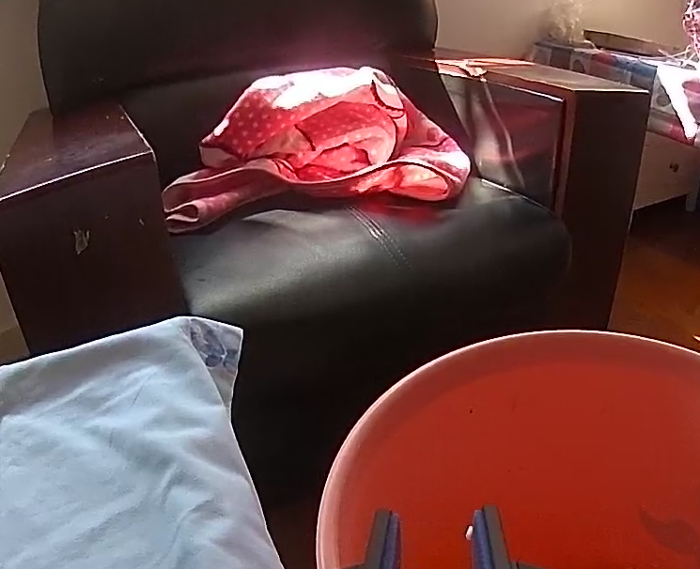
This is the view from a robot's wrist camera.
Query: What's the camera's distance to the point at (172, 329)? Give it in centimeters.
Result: 33.8 centimeters
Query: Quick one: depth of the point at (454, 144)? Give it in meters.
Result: 1.003 meters
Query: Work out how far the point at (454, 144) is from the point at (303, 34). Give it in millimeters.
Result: 366 millimeters
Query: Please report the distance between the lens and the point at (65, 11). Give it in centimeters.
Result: 86.8 centimeters
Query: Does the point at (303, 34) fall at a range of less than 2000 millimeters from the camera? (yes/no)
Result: Yes
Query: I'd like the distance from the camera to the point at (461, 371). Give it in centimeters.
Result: 25.4 centimeters
